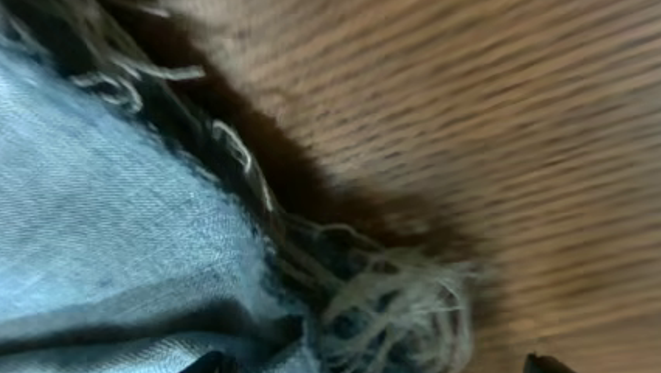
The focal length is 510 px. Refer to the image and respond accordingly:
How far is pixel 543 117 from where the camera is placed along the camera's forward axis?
72 mm

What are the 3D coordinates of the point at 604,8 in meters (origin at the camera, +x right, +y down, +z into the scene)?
(0.035, -0.023, 0.061)

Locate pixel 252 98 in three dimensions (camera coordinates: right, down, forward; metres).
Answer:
(-0.012, -0.014, 0.080)

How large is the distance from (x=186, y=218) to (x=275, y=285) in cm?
1.9

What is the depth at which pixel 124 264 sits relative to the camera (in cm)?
10.1

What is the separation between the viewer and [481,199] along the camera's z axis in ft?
0.273

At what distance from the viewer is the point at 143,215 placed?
9.1 centimetres

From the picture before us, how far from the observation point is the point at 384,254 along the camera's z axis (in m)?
0.093

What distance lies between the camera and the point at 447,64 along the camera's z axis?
2.76 inches

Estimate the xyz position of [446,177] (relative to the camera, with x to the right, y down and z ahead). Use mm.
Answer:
(19, -1, 82)

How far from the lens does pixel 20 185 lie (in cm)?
9.3

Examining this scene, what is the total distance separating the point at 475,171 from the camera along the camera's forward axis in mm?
80

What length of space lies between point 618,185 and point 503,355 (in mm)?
50

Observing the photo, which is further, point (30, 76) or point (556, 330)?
point (556, 330)

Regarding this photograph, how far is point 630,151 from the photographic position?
0.073 metres

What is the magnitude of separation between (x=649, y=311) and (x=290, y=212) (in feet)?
0.237

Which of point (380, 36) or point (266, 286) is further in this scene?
point (266, 286)

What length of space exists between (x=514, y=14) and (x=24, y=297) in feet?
0.374

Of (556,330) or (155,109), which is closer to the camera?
(155,109)

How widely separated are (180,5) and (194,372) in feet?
0.183

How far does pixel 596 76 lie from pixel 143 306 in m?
0.095
